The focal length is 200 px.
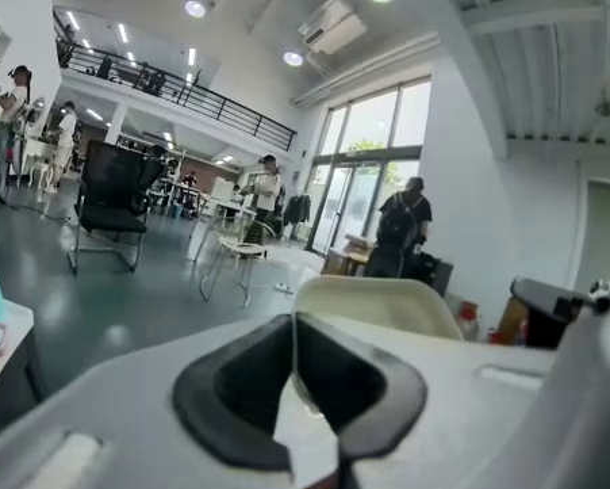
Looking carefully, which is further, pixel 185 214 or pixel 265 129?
pixel 265 129

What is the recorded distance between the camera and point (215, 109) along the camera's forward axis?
15.097ft

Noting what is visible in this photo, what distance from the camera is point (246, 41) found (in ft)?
13.394

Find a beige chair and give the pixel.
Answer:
(369, 301)

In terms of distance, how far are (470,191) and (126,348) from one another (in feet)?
12.055

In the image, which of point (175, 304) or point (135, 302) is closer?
point (135, 302)

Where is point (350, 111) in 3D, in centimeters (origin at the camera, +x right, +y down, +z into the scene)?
(130.5, -348.6, 472.6)

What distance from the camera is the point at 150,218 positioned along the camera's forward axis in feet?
9.448

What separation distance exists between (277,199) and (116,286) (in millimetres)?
2372

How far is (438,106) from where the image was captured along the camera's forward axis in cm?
261.8

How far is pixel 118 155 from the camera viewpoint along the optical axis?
1.170m

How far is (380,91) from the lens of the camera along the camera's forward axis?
3889 millimetres

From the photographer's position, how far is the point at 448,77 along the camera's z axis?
2423 millimetres

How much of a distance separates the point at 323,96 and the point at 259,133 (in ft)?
7.216

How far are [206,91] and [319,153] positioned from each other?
3.687m

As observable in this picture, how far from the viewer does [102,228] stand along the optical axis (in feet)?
3.156

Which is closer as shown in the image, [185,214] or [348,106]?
[185,214]

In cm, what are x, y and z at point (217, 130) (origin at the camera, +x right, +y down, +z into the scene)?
(-231.4, -299.1, 456.8)
